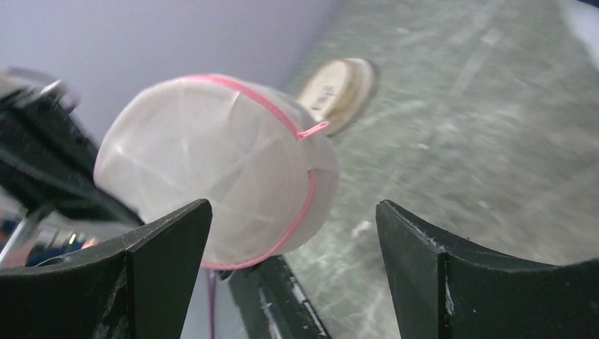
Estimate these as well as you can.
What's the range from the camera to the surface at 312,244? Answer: 462 mm
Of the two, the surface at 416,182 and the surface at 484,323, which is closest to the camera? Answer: the surface at 484,323
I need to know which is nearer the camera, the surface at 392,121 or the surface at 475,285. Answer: the surface at 475,285
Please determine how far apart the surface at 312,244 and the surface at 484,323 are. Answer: 409 mm
